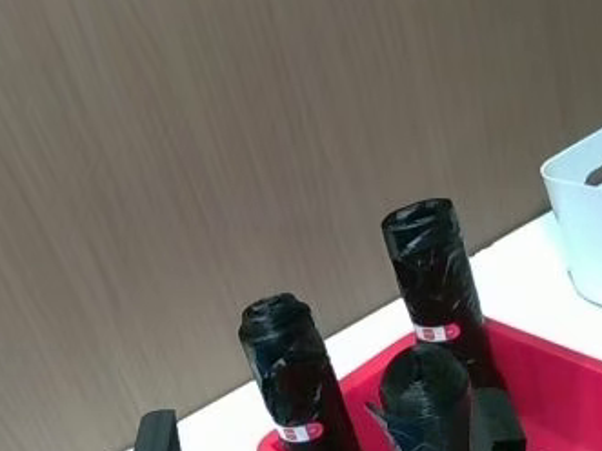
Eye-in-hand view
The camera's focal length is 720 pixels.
**Are the camera and pixel (379, 346) separated by more than 54 inches? Answer in JSON.**
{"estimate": false}

**Camera-wise, pixel (537, 433) or pixel (80, 404), which is closer? Answer in JSON.**
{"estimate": "pixel (537, 433)"}

**At what distance from the camera does pixel (337, 291) appear, in inches? Answer in JSON.**
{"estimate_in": 25.8}

**Tell me how far it is between pixel (537, 433) and pixel (337, 291). (in inches) Answer in JSON.**
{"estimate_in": 9.1}

**How far is pixel (406, 224) from where the picture was taken, in inches? Answer in JSON.**
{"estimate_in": 17.0}

**What is the true 3D distance from pixel (379, 346) to pixel (406, 224), in inches? Answer in JSON.**
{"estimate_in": 8.9}

**From this vantage point, how far off is pixel (357, 330), in inches? Answer in JSON.**
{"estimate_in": 26.1}

**Find the distance between pixel (39, 88) and the camera. (in inches) Answer in JSON.**
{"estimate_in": 19.6}

